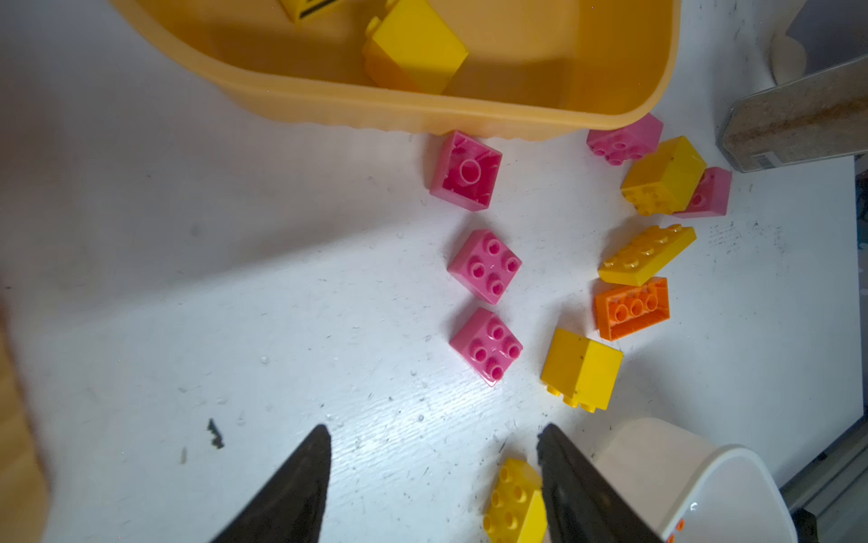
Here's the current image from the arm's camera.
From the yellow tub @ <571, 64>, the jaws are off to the left as seen in the photo.
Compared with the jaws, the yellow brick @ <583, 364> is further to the right in the image.
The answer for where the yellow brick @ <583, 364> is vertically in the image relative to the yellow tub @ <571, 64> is down.
